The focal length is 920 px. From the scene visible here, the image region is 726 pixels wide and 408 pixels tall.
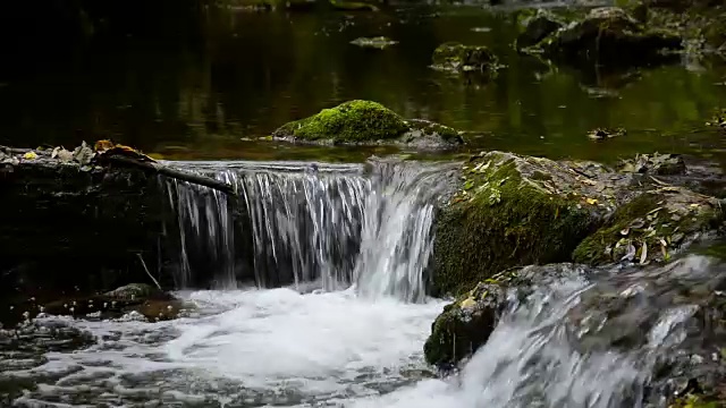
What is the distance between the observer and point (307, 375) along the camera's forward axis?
22.4 feet

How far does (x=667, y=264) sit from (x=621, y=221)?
0.97 m

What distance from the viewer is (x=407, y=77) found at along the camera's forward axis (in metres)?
20.0

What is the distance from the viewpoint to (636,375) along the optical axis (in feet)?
17.0

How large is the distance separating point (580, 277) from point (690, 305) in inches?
44.1

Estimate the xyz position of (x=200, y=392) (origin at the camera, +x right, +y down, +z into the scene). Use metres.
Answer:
(-1.15, 1.33, 6.47)

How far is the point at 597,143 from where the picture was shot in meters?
11.7

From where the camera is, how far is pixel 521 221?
7.77 metres

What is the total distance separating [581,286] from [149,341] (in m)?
3.47

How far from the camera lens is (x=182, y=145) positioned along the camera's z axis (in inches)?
456

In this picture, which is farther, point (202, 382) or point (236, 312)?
point (236, 312)

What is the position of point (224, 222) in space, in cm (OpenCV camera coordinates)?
(-139, 19, 916)

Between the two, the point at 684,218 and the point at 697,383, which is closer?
the point at 697,383

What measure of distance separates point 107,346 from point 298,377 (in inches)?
66.0

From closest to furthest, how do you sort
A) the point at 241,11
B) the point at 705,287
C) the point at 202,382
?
1. the point at 705,287
2. the point at 202,382
3. the point at 241,11

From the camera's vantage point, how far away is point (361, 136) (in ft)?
37.9

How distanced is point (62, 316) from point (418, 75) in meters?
13.5

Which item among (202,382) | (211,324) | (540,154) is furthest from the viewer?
(540,154)

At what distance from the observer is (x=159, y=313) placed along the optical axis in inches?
322

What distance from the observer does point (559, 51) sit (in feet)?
81.9

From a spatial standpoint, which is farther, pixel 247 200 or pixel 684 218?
pixel 247 200

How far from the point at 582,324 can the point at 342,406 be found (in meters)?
1.71

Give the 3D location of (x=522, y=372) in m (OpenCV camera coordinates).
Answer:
(1.04, 1.10, 5.98)
